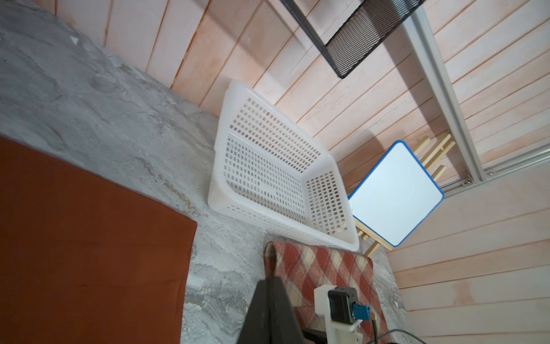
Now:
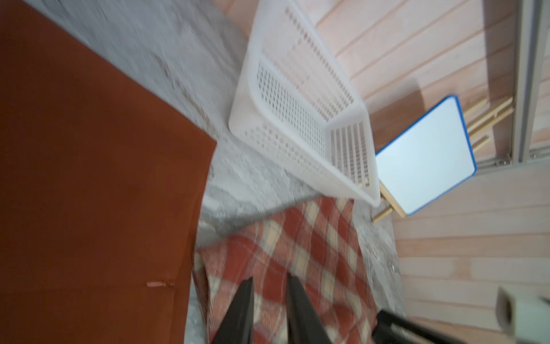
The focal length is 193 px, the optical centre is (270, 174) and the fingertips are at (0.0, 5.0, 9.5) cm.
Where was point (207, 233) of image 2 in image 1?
[193, 313]
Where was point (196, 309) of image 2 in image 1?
out of view
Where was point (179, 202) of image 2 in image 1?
[164, 289]
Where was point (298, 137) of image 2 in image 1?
[267, 210]
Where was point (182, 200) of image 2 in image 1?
[167, 288]
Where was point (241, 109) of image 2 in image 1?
[215, 192]
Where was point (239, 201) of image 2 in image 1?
[223, 272]
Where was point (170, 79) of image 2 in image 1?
[153, 175]
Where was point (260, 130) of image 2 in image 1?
[234, 209]
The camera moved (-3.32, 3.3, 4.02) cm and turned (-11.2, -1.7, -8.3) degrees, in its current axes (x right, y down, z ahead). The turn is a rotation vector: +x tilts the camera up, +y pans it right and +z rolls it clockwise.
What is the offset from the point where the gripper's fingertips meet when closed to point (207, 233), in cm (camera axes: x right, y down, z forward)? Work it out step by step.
Same point in image 1: (193, 313)
Lens distortion: small, but non-square pixels can throw off triangulation
Depth by eye ≈ 22.8 cm
Right of the camera ≈ -7.5 cm
Down from the camera ≈ 6.5 cm
Offset = (right, down, depth) - fingertips = (-7.5, 6.5, 22.8) - (0.0, 5.0, 9.5) = (-7.5, 1.5, 13.3) cm
Is that point where the fingertips would close? no
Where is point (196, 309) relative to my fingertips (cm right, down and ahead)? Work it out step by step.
Same point in image 1: out of view, so can't triangulate
Depth by eye ≈ 20.1 cm
Right of the camera ≈ -7.8 cm
Down from the camera ≈ 13.2 cm
Offset = (right, down, depth) - fingertips = (-7.8, 13.2, 20.1) - (0.0, 5.0, 9.5) = (-7.8, 8.2, 10.6) cm
Is that point where the fingertips would close? no
